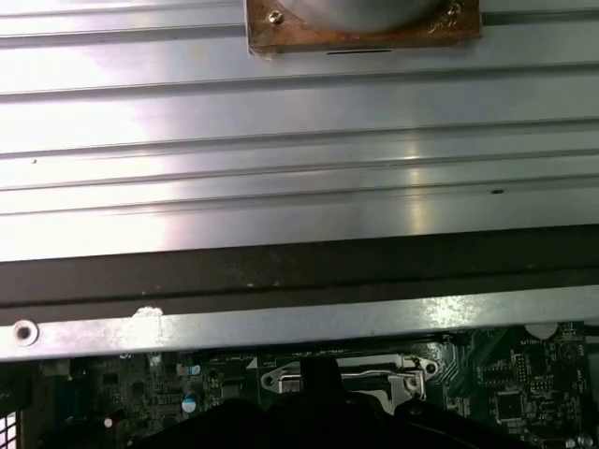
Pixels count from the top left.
What is the distance between the camera and the point at (314, 330) (cm)? 6.9
the depth at the point at (247, 65) (cm)? 24.9
Which is farther out, the point at (491, 358) or the point at (416, 52)? point at (416, 52)
distance from camera to the point at (434, 341) (cm)? 21.7
what depth is the point at (138, 189) at
Report lengths in cm. 24.5
